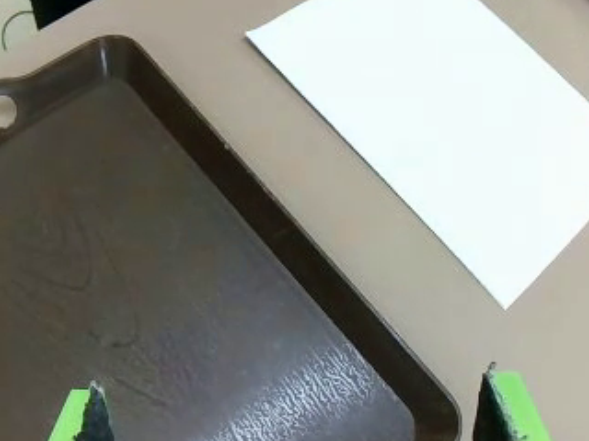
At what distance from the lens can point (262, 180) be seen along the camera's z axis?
44.1cm

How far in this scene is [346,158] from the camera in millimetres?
494

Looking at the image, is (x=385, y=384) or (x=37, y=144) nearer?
(x=385, y=384)

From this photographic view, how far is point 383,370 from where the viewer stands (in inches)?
16.75

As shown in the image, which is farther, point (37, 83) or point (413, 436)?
point (37, 83)

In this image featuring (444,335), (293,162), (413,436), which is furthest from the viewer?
(293,162)

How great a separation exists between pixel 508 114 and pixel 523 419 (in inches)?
17.93

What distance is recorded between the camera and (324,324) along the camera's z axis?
43.6 centimetres

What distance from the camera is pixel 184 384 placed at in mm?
407

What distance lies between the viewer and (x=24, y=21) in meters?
1.608

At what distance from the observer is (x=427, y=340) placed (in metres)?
0.446

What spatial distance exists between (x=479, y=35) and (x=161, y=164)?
307 mm

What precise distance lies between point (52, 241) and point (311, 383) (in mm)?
198

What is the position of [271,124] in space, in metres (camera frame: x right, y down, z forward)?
(-0.017, -0.073, 0.496)

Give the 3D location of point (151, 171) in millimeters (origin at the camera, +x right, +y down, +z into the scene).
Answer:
(-101, -34, 462)

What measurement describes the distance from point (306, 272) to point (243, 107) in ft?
0.468

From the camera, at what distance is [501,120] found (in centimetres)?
53.1

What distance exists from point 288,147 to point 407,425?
0.712 ft

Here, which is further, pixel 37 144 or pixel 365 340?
pixel 37 144

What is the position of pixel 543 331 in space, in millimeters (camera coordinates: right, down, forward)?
(183, 83, 461)

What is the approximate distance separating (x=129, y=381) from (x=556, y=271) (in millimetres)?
320

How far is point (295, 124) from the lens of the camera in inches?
19.67

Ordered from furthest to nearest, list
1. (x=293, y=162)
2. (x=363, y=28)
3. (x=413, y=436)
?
(x=363, y=28)
(x=293, y=162)
(x=413, y=436)
